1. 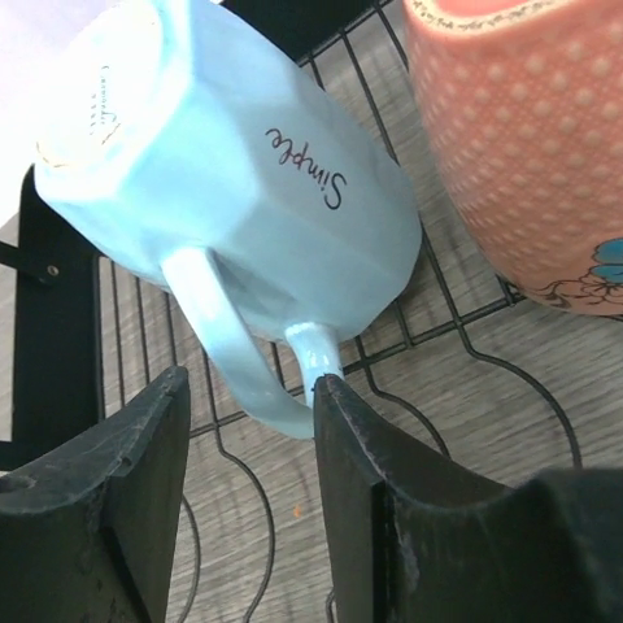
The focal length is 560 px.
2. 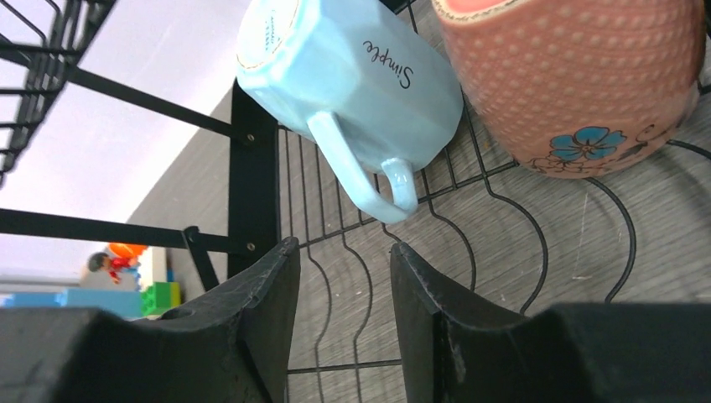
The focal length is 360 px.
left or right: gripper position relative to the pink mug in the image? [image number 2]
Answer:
left
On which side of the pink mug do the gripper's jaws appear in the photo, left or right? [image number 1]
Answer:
left
